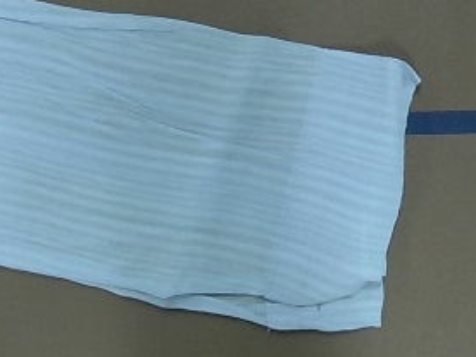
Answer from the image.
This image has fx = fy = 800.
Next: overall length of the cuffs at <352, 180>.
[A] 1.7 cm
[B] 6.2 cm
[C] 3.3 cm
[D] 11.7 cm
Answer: D
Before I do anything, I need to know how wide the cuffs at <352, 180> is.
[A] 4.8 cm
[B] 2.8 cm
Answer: A
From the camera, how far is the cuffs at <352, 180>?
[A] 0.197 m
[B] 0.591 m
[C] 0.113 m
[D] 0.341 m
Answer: D
